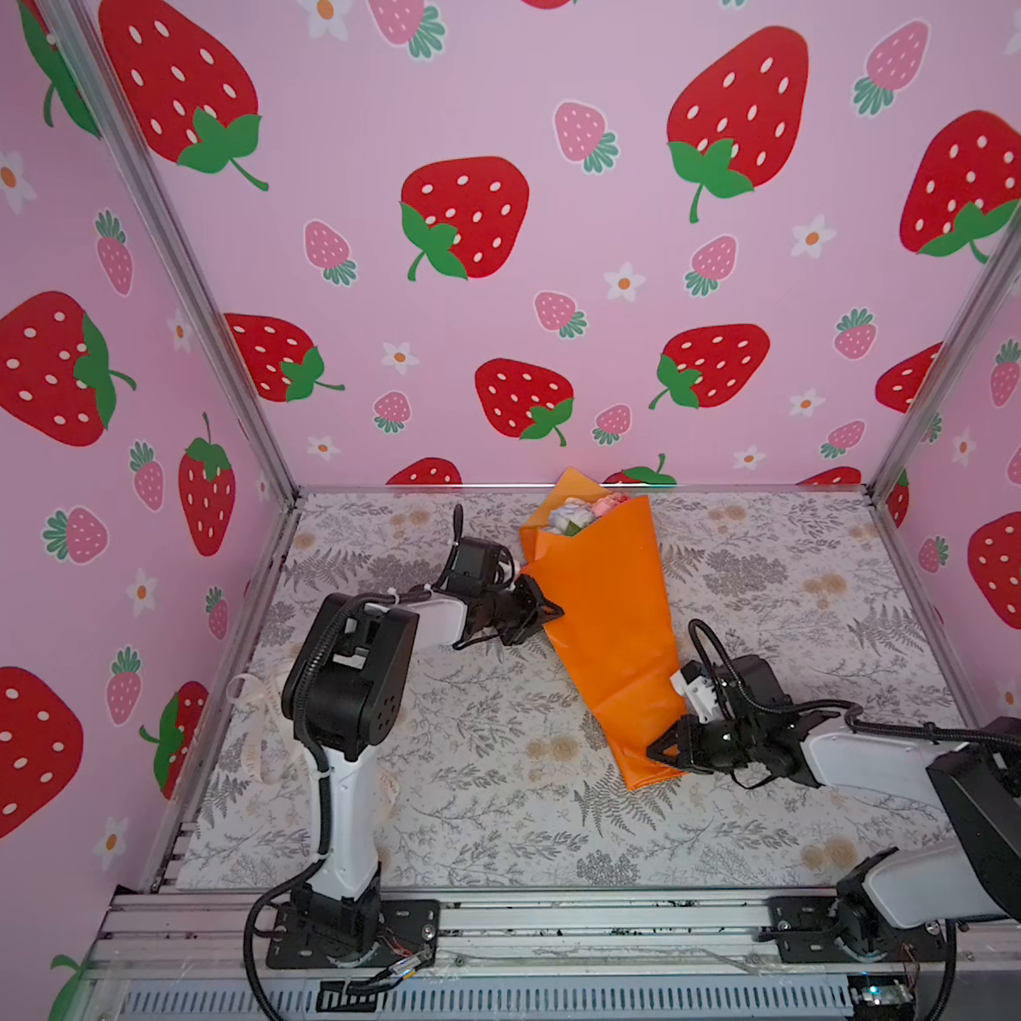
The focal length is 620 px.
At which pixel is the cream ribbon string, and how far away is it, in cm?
(261, 760), 86.3 cm
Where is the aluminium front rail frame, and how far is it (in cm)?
(169, 952), 75.0 cm
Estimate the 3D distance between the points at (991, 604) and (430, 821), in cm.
90.0
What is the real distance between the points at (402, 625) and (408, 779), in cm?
39.8
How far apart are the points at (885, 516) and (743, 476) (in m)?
0.303
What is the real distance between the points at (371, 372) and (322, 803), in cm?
74.6
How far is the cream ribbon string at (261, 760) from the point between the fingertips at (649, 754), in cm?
54.3
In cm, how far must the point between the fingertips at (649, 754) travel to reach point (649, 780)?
3.5
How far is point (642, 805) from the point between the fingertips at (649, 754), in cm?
6.9
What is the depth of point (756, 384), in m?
1.102
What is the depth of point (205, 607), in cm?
99.7
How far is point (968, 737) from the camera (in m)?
0.508
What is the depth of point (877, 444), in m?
1.210
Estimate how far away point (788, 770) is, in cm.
67.5
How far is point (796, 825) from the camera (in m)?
0.838
